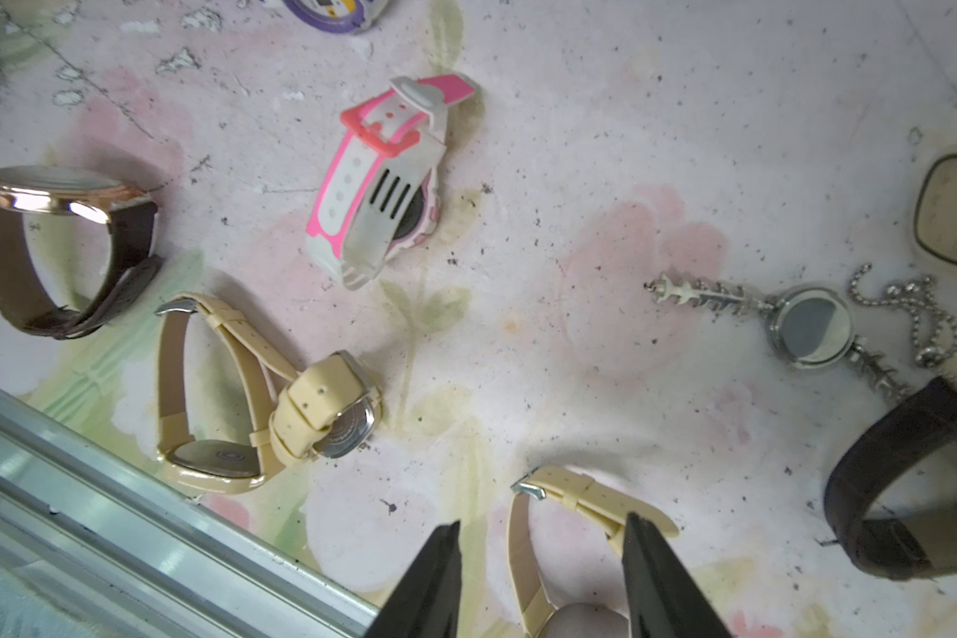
<question>If image x increased to the left instead, would the x of the brown watch @ (52, 248) minus the x of the pink watch @ (381, 203) be positive or negative?</question>
<answer>Positive.</answer>
<question>If a right-to-left scan line sweeps across the photo, does it pass the gripper before or after the pink watch @ (381, 203)?</question>
<answer>Before.</answer>
<question>Someone meant to say 'the left one' of the cream watch @ (568, 588) and the brown watch @ (52, 248), as the camera sees them, but said 'the right one' by mistake. Which did they intend, the cream watch @ (568, 588) or the brown watch @ (52, 248)?</question>
<answer>The brown watch.</answer>
<question>After rotating the image 180 degrees, would the cream watch @ (568, 588) be shown lower than the pink watch @ (381, 203)?</question>
<answer>No.</answer>
